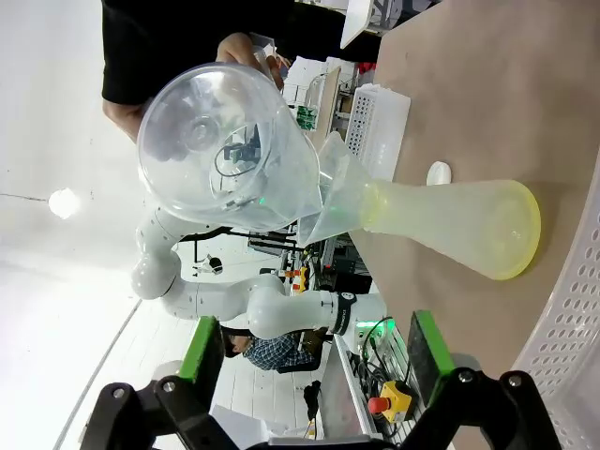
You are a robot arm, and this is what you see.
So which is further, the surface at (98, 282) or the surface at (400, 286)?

The surface at (98, 282).

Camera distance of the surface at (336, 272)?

2.17 meters.

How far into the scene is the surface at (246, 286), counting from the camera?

0.92 meters.

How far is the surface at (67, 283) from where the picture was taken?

3.30 meters.

